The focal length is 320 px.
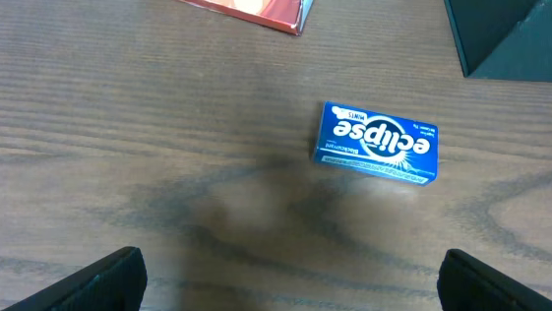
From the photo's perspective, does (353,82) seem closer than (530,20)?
No

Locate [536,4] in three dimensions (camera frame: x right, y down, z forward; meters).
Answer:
(0.150, -0.087, 0.174)

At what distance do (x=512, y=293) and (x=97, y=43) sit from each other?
0.919 feet

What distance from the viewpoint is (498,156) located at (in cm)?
22.1

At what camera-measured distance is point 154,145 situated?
8.42 inches

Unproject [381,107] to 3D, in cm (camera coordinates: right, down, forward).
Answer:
(7.8, -3.5, 23.3)

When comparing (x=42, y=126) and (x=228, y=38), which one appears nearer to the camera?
(x=42, y=126)

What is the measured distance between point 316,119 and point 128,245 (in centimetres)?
14.3

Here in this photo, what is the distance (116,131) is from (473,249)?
9.59 inches

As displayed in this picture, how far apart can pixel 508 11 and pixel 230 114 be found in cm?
19.6

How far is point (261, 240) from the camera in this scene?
19.3 centimetres

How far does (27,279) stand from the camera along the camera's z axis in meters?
0.180

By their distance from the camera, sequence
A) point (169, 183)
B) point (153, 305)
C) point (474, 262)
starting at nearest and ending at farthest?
point (474, 262) < point (153, 305) < point (169, 183)

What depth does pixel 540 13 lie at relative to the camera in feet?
0.581

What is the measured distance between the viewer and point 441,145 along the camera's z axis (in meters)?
0.223

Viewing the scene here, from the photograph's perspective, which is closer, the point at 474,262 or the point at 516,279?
the point at 474,262

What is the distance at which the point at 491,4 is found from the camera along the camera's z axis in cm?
21.7

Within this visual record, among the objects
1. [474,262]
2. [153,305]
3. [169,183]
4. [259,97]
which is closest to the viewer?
[474,262]

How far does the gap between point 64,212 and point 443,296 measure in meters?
0.204

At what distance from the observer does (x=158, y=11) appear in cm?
25.9

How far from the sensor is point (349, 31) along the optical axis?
260 mm

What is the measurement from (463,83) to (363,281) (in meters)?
0.174

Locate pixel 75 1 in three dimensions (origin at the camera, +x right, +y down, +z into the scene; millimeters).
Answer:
(-160, -123, 258)
